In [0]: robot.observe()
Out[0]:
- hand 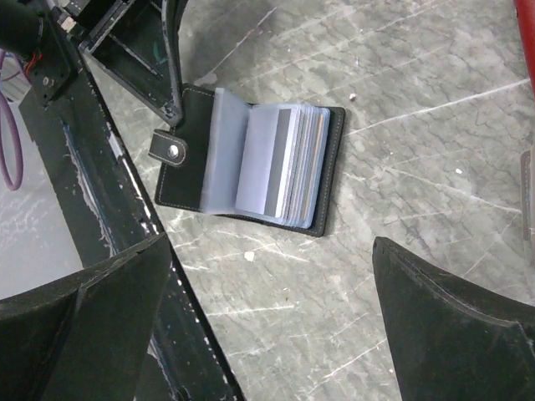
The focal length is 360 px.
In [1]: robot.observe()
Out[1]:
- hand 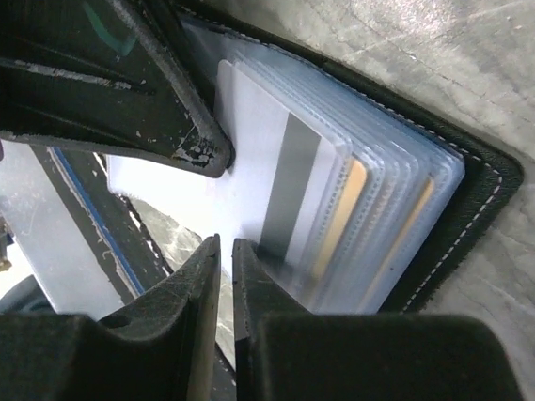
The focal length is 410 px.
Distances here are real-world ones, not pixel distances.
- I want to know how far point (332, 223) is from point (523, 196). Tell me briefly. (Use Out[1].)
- They're about 1.8 inches apart.
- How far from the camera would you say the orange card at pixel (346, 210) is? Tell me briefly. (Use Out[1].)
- Somewhere near 4.3 inches.
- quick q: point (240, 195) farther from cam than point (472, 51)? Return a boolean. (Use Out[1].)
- True
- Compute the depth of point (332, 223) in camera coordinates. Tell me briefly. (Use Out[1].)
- Approximately 4.5 inches.
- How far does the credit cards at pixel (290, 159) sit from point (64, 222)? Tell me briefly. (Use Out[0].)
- That's roughly 12.4 inches.
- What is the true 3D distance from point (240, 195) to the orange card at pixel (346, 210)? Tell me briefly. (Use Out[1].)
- My estimate is 1.8 inches.
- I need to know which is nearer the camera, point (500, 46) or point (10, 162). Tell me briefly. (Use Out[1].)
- Point (500, 46) is the nearer one.
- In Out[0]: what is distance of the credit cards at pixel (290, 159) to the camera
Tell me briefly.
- I'd estimate 11.3 inches.
